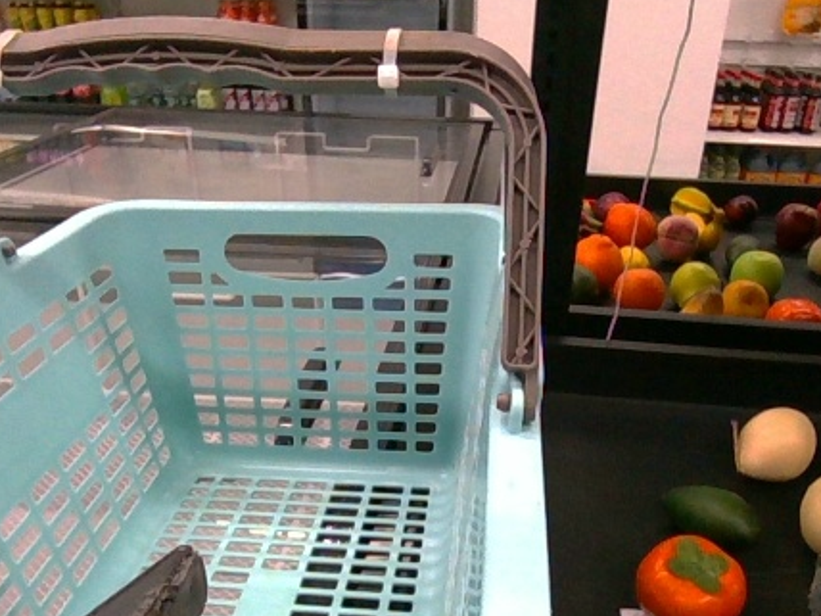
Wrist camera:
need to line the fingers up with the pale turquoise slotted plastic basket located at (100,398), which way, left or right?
Left.
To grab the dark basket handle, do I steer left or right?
Left.
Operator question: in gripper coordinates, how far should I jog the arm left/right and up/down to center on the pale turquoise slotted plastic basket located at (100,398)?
Left: 8.8 inches, down: 6.5 inches.
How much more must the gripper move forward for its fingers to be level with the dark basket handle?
About 9.0 inches.
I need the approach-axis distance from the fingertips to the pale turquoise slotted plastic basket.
About 13.9 inches.
